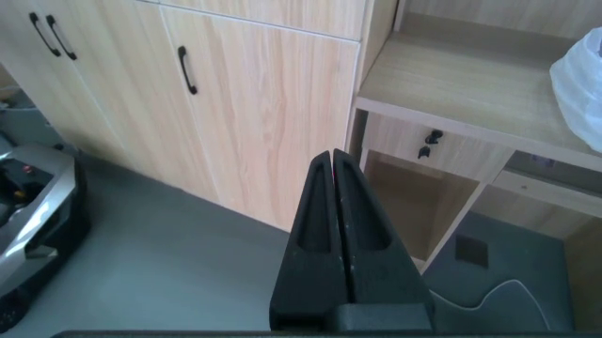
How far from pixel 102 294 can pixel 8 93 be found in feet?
3.866

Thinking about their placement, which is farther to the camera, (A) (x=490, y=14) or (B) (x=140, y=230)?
(B) (x=140, y=230)

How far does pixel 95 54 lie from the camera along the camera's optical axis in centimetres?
74.5

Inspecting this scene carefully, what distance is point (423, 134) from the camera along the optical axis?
582 millimetres

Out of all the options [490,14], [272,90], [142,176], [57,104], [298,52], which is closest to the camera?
[298,52]

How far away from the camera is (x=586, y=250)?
95.2 cm

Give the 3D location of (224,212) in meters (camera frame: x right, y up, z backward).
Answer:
(-0.275, -0.130, -1.098)

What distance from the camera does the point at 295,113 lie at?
0.639m

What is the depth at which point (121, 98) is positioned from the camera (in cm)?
82.1

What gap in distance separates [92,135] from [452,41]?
112.7 centimetres

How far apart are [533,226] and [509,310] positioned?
33.5 centimetres

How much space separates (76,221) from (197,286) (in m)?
0.456

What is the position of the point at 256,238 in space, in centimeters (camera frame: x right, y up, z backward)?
(-15.1, -21.2, -103.6)

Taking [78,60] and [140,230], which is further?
[140,230]

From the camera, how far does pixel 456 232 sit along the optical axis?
110.0 centimetres

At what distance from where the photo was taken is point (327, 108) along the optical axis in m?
0.605

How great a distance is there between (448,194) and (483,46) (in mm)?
388

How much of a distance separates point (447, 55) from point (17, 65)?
1201mm

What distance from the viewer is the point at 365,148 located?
679 millimetres

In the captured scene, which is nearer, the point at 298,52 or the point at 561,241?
the point at 298,52

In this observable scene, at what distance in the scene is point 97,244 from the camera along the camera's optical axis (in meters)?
1.025

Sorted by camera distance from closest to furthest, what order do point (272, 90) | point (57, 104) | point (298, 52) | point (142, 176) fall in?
point (298, 52) < point (272, 90) < point (57, 104) < point (142, 176)

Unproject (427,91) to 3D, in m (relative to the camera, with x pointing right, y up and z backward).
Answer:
(0.242, 0.163, -0.586)
